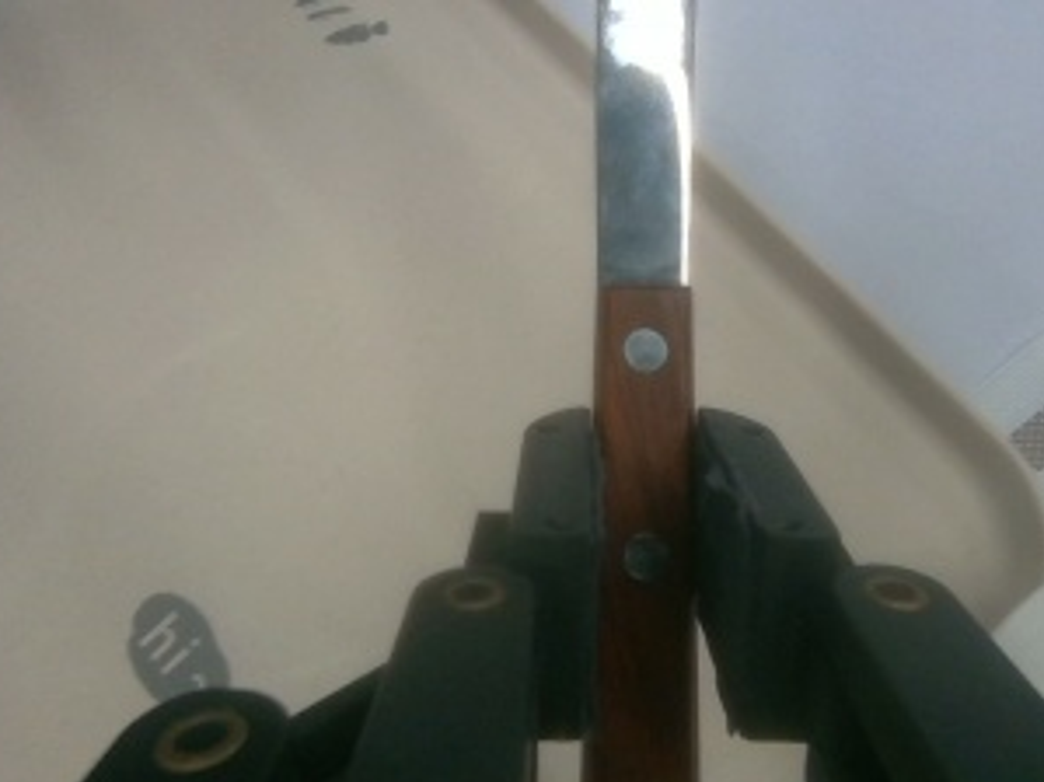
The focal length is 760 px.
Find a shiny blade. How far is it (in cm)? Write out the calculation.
Position in the image: (661, 113)
Edge pixels: (598, 143), (689, 143)
Apparent size = 689 − 598 = 91 px
True size ≈ 1.1 cm
Depth = focal length × true size ÷ apparent size = 760 × 1.1 ÷ 91 = 9.2 cm
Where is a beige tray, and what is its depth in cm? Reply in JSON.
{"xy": [214, 232], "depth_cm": 21.7}
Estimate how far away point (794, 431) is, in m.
0.194
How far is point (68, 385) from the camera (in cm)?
20.1
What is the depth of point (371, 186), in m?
0.222
